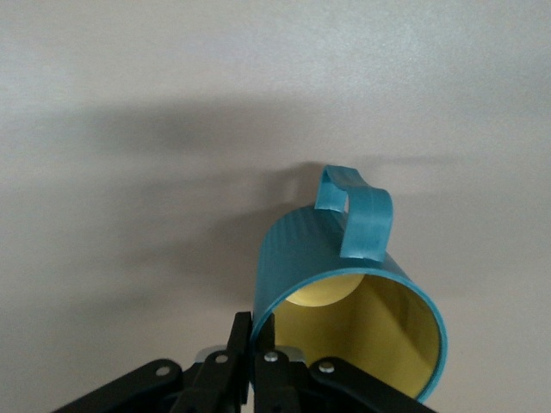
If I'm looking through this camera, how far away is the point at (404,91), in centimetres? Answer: 19.2 cm.
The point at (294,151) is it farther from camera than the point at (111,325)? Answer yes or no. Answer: No.
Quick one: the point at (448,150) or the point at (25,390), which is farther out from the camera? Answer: The point at (25,390).
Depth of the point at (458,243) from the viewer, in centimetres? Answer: 22.5 cm.
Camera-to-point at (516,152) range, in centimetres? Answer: 20.4 cm.
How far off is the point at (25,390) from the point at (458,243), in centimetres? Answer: 35.3 cm.
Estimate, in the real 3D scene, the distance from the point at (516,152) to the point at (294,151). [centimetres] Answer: 13.8 cm.
